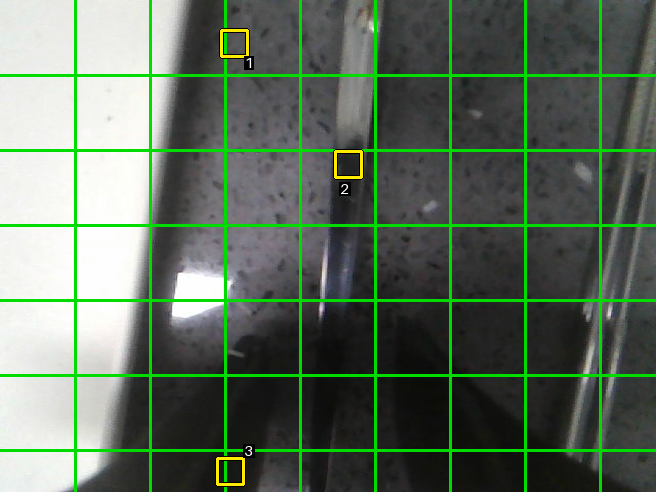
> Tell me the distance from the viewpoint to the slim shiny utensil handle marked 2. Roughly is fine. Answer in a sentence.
The camera is separated from the slim shiny utensil handle marked 2 by 5 inches.
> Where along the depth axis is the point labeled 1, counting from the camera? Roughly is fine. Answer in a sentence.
From the viewpoint of this photo, the point labeled 1 is 5 inches away.
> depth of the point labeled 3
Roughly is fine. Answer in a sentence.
The camera is separated from the point labeled 3 by 3 inches.
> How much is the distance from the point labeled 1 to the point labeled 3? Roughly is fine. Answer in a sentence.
The distance from the point labeled 1 to the point labeled 3 is 4 inches.
